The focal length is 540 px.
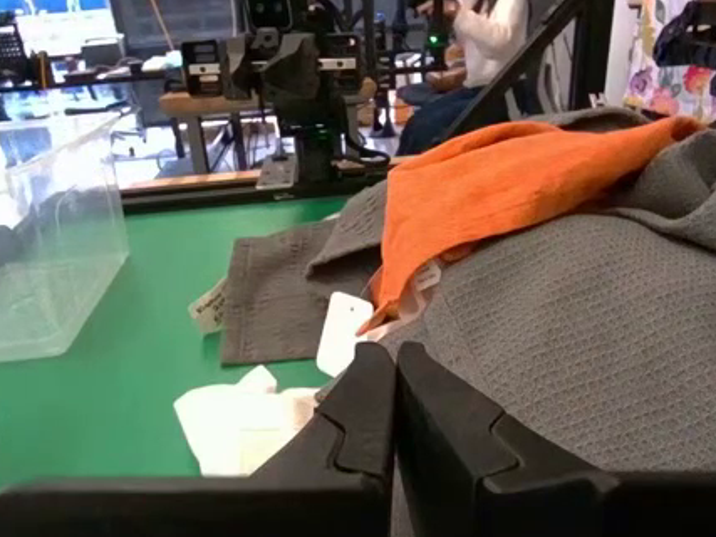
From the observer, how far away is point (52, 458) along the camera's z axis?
0.947ft

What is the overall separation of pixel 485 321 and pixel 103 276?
0.355 metres

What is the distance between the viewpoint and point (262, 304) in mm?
401

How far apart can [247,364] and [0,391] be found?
0.161m

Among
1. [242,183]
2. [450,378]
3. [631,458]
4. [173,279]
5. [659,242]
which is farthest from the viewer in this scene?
[242,183]

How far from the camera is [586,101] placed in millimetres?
778

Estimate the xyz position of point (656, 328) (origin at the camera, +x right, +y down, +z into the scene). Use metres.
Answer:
(0.096, 0.019, 0.176)

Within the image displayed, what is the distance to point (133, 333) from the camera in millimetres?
390

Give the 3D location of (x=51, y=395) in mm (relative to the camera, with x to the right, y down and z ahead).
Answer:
(-195, 80, 334)

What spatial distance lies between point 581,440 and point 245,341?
253 millimetres

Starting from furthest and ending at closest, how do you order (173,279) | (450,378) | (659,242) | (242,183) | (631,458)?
1. (242,183)
2. (173,279)
3. (659,242)
4. (631,458)
5. (450,378)

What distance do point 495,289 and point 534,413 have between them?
53mm

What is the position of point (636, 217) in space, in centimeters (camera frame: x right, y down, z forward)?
(11.3, -2.1, 22.5)

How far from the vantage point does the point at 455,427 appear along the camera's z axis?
2.76 inches

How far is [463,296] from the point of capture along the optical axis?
0.207 metres

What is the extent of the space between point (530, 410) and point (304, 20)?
48.8cm

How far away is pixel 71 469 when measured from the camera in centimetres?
28.2

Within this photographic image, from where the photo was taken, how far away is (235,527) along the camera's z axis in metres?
0.035

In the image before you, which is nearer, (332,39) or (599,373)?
(599,373)

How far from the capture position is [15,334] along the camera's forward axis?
14.34 inches

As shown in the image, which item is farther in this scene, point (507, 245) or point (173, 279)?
point (173, 279)

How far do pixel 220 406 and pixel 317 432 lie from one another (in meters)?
0.212
